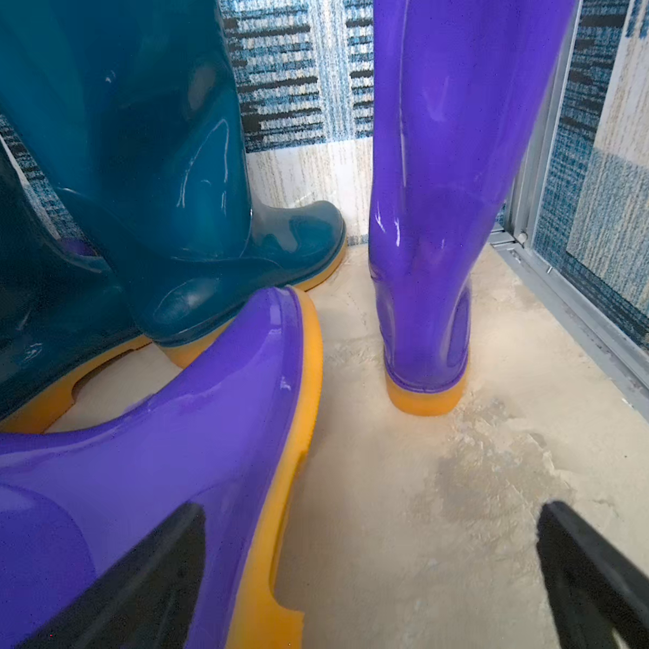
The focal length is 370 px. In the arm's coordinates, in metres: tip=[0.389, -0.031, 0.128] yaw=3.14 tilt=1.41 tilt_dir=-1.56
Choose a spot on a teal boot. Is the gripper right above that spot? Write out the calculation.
Teal boot: pixel (109, 79)
Where the gripper would land: below the picture
Offset right in the picture: about -0.139 m
Offset up in the picture: about 0.184 m
Picture right, in the arm's axes = (cos(yaw), sin(yaw)) = (cos(3.14), sin(3.14)) = (-1.000, 0.002)
Picture up, in the arm's axes = (-sin(yaw), cos(yaw)) = (-0.002, -1.000)
Move = offset right * picture right + offset up * picture up = -0.139 * (-1.000, 0.002) + 0.184 * (-0.002, -1.000) = (0.139, -0.184) m
Target = tip + move = (0.389, -0.031) + (0.139, -0.184) = (0.528, -0.215) m
Length of the move = sqrt(0.139^2 + (-0.184)^2) = 0.231 m
Lined up (within 0.02 m)? 0.231 >= 0.02, so no
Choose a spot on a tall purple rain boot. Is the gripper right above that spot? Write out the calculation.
Tall purple rain boot: pixel (462, 55)
Where the gripper would land: below the picture
Offset right in the picture: about 0.040 m
Offset up in the picture: about 0.115 m
Picture right, in the arm's axes = (cos(yaw), sin(yaw)) = (cos(3.14), sin(3.14)) = (-1.000, 0.002)
Picture up, in the arm's axes = (-sin(yaw), cos(yaw)) = (-0.002, -1.000)
Move = offset right * picture right + offset up * picture up = 0.040 * (-1.000, 0.002) + 0.115 * (-0.002, -1.000) = (-0.040, -0.115) m
Target = tip + move = (0.389, -0.031) + (-0.040, -0.115) = (0.349, -0.146) m
Length of the move = sqrt((-0.040)^2 + (-0.115)^2) = 0.122 m
Lined up (within 0.02 m)? 0.122 >= 0.02, so no
